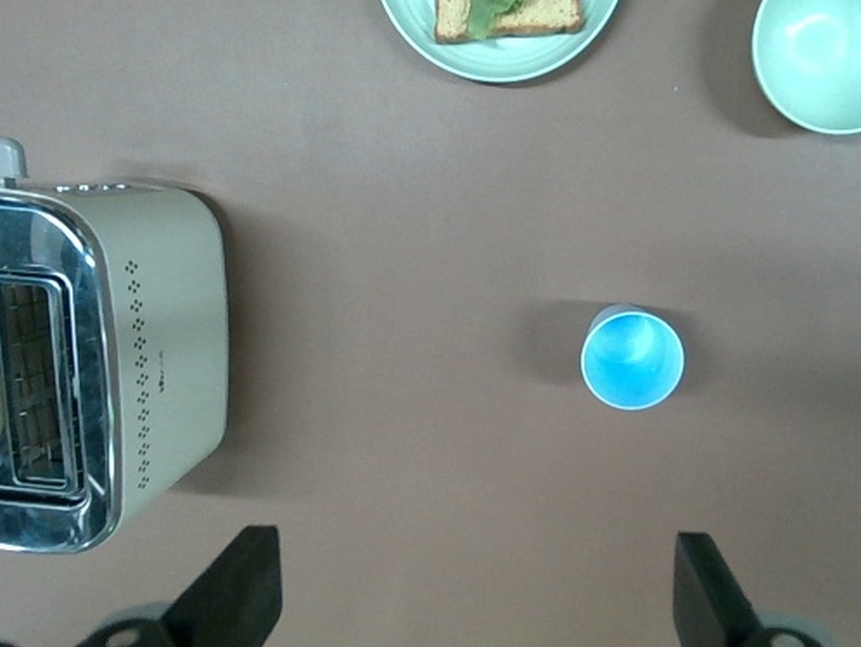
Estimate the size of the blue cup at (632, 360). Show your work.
Real span ≈ 8.5 cm
Edges: (613, 407), (651, 314)
Span in the image = sqrt((651 - 613)^2 + (407 - 314)^2) = 100 px
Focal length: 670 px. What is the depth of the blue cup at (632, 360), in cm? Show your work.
Depth = focal length * real span / span in the image = 670 * 8.5 / 100 = 57.0 cm
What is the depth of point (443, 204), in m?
0.573
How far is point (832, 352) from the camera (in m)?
0.583
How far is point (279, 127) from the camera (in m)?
0.565
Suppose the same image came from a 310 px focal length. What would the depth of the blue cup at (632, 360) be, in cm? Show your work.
Depth = focal length * real span / span in the image = 310 * 8.5 / 100 = 26.4 cm
